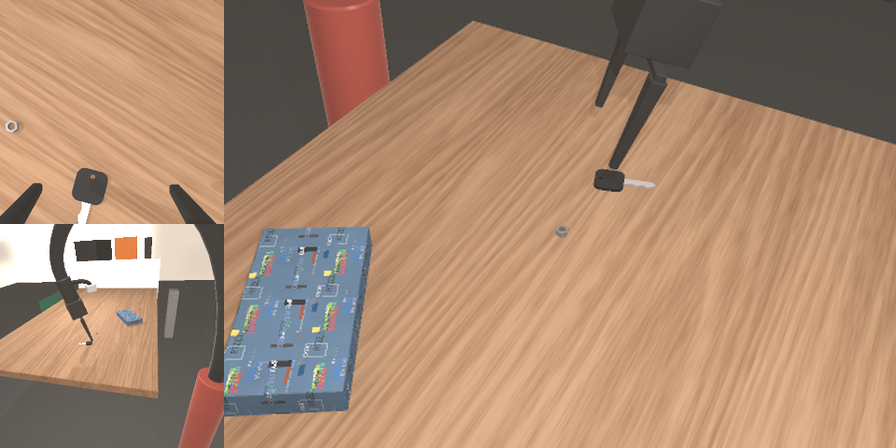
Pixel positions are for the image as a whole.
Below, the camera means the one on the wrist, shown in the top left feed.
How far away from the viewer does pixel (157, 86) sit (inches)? Maybe 9 inches.
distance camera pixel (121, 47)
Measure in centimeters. It's roughly 22 centimeters from the lens.
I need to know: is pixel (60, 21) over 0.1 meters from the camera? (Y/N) Y
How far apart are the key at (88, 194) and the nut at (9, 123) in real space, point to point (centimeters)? About 9 centimeters, straight-line.
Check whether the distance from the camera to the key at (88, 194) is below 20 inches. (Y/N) Y
